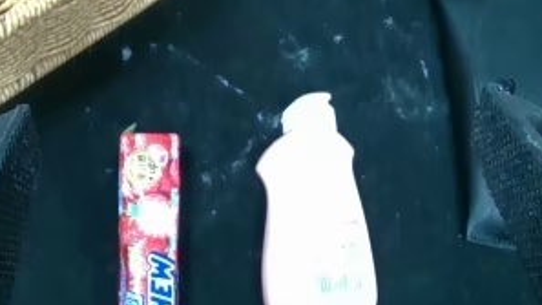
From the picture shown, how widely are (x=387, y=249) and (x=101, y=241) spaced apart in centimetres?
15.1

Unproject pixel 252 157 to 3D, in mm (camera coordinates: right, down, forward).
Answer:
(-11, 3, 322)

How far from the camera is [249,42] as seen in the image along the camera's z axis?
342 millimetres

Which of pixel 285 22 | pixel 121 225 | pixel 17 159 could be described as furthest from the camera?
pixel 285 22

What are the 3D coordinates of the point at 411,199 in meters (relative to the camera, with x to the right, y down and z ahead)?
(0.077, 0.026, 0.338)

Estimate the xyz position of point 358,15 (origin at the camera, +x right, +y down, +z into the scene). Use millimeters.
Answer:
(52, -84, 366)

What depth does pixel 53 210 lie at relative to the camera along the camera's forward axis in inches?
11.30

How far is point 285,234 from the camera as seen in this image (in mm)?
288

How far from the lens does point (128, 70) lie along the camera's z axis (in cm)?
31.8

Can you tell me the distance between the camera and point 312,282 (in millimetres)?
280

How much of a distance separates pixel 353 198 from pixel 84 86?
0.152 m

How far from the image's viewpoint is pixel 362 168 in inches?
13.23

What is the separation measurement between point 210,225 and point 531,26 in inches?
8.45

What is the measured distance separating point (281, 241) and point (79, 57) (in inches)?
5.80

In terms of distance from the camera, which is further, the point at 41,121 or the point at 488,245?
the point at 488,245

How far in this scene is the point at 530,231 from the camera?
10.8 cm

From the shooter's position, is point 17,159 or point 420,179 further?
point 420,179

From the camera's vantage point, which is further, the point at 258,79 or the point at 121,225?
the point at 258,79

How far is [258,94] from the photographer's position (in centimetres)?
33.4

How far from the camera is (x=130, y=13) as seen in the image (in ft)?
1.056

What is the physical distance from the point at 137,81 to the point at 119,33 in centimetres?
3.0

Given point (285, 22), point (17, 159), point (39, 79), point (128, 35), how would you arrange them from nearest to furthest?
point (17, 159), point (39, 79), point (128, 35), point (285, 22)

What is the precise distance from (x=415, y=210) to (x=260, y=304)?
0.102 metres
